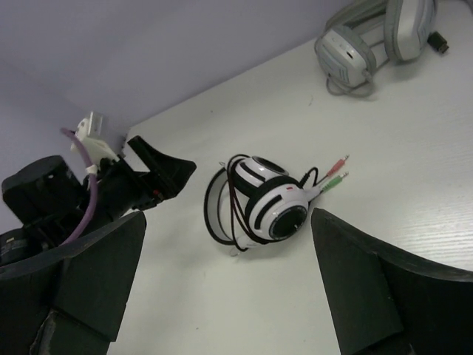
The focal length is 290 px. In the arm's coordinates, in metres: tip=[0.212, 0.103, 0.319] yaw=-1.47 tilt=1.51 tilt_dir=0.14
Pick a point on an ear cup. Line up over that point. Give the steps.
Ear cup: pixel (355, 41)
Spot straight below the gripper: (378, 314)
Gap right in the image ≈ 0.095 m (measured in the arm's xy plane; from this camera angle, the point appears left of the landing spot)
Gap up in the image ≈ 0.377 m
Image right, in the arm's axes = (cos(yaw), sin(yaw)) = (cos(-1.47), sin(-1.47)) = (0.101, -0.995)
Image up, in the arm's axes = (-sin(yaw), cos(yaw)) = (0.995, 0.101)
Move = gap right × image right + gap up × image up = 0.095 × (0.101, -0.995) + 0.377 × (0.995, 0.101) = (0.385, -0.056) m
Target = tip + move = (0.212, 0.103) + (0.385, -0.056) = (0.597, 0.047) m
Distance to move = √(0.385² + (-0.056)²) = 0.389 m
Lined up already (within 0.02 m)? 0.389 ≥ 0.02, so no
